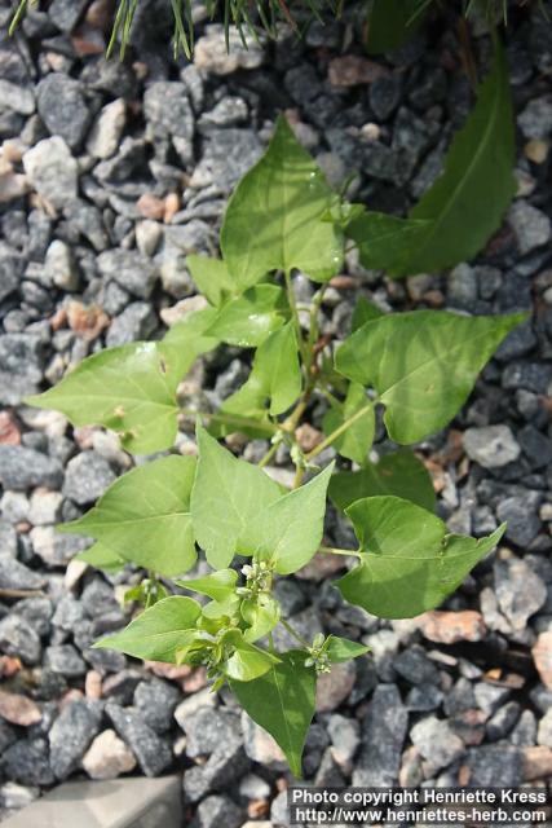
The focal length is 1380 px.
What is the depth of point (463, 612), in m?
0.376
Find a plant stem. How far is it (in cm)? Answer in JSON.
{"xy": [233, 421], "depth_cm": 35.5}
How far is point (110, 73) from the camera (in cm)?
40.3
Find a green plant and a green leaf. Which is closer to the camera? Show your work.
Green plant: pixel (272, 409), depth ≈ 34.3 cm
Green leaf: pixel (471, 181), depth ≈ 38.2 cm
Depths: 34.3 < 38.2
Closer to the camera: green plant
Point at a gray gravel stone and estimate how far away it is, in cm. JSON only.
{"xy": [382, 739], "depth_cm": 37.2}
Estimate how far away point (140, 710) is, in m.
0.377
